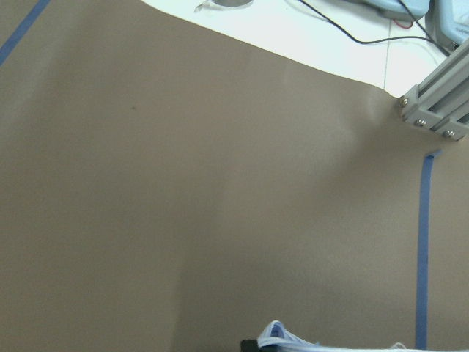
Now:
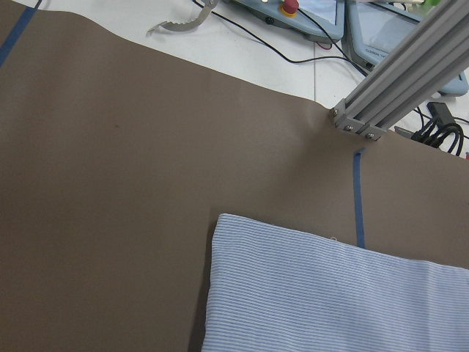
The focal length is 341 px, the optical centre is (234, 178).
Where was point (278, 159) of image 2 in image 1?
[322, 157]
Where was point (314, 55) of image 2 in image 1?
[388, 35]
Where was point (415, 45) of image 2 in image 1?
out of view
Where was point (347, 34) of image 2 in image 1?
[434, 9]
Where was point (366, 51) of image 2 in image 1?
[455, 30]
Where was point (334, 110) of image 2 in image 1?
[403, 99]
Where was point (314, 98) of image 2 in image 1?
[382, 85]
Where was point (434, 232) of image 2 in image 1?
out of view
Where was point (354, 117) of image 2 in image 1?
[429, 109]
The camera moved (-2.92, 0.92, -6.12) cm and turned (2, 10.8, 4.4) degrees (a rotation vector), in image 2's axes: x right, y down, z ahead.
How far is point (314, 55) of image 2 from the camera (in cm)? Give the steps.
Match in image 1: (388, 35)
Lens distortion: small
With the camera's turn undone = (388, 35) rotated by (-2, -10.8, -4.4) degrees = (305, 49)
Disparity in x = 305 − 314 = -9 px, too small to triangulate
Depth ≈ 67.1 cm
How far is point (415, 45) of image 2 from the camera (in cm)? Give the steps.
Match in image 1: out of view, so can't triangulate
Depth ≈ 33.0 cm
